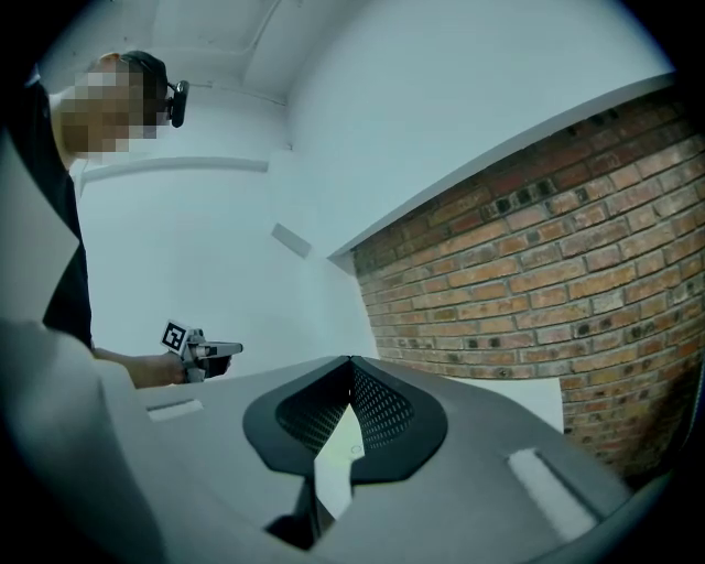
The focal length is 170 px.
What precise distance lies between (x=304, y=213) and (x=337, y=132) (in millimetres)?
434

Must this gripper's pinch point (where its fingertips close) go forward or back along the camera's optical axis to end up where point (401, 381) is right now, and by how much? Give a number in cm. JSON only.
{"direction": "back", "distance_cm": 3.5}

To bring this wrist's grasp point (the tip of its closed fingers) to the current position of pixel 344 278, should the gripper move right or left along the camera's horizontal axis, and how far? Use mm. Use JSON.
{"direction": "left", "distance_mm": 43}

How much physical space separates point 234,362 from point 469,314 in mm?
976

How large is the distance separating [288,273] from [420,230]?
2.243 ft

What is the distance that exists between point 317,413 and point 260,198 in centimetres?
109.5

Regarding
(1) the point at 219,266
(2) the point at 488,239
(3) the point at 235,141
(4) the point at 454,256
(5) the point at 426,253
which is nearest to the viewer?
(2) the point at 488,239

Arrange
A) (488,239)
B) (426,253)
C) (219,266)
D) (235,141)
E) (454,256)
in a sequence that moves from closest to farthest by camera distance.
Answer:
(488,239), (454,256), (426,253), (219,266), (235,141)

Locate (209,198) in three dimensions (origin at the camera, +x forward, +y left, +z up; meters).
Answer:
(0.685, 0.780, 0.427)

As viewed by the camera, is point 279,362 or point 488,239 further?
point 279,362

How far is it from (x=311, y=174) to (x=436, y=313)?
954mm

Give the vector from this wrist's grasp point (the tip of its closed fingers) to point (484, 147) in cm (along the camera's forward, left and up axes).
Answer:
(16.2, -31.4, 36.0)

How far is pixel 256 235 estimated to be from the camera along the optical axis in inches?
31.87

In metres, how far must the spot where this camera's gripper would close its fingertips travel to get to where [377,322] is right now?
0.773

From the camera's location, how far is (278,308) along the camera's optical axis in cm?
78.6

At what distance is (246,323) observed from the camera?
68.4 cm

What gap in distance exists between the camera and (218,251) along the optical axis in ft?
2.230

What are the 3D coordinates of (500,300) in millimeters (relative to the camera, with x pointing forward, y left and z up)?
(413, -455, -71)

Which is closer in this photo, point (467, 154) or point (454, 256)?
point (467, 154)

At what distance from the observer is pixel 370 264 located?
0.828m

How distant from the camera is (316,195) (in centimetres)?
83.3

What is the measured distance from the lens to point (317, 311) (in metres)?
0.880

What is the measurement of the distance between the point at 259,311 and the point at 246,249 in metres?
0.324

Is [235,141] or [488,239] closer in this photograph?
[488,239]

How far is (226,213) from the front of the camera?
731 millimetres

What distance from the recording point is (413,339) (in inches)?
26.87

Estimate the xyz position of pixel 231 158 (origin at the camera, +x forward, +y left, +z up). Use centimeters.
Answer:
(72.3, 71.8, 70.6)
